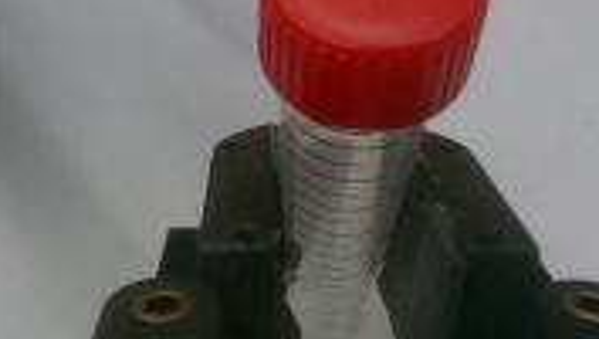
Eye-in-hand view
### dist the point at (174, 137) to the point at (465, 327) in cm?
19.1 cm

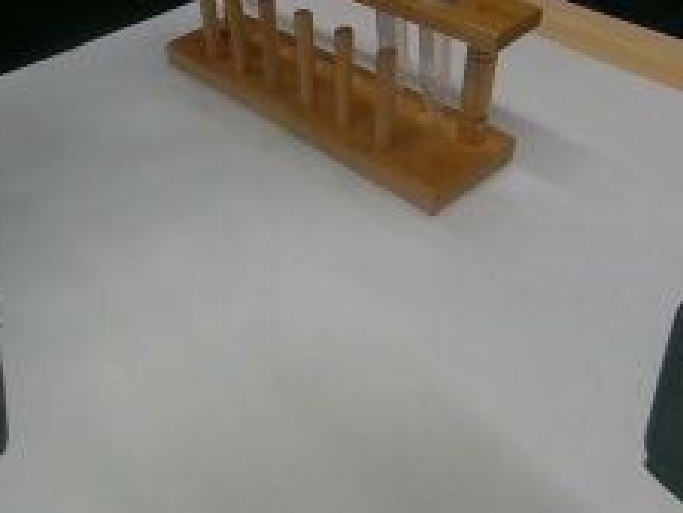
### dist the point at (402, 399) to the point at (387, 265) in cm?
7.6 cm

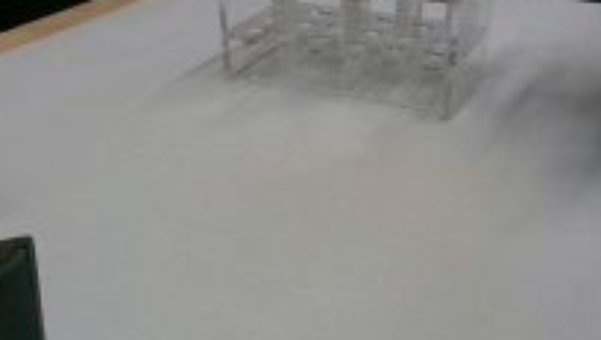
### dist the point at (382, 329) to the point at (499, 247) in cm?
7.3 cm

